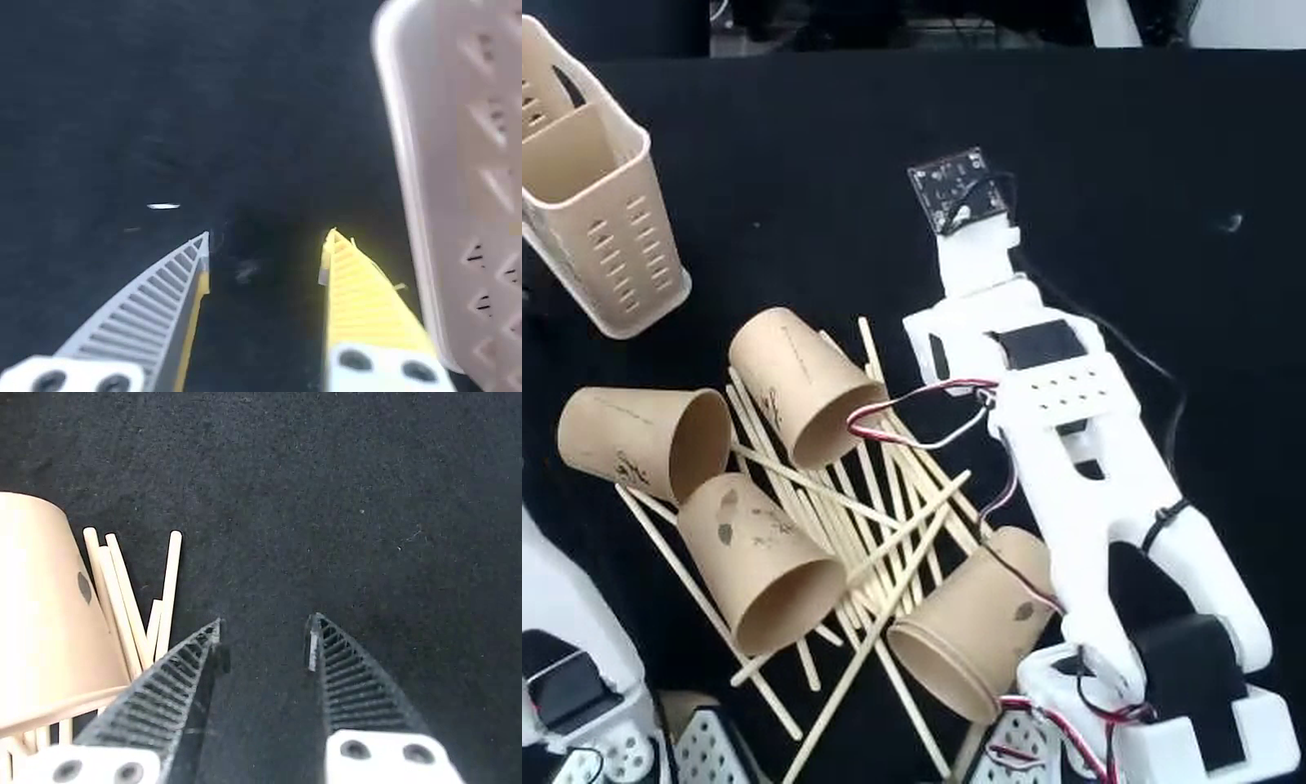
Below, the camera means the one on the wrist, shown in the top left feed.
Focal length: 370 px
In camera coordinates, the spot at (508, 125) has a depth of 0.13 m.
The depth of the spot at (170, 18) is 0.14 m.
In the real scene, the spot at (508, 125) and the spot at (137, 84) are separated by 0.13 m, point to point.
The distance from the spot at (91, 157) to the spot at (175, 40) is 0.06 m.
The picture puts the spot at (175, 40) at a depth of 0.14 m.
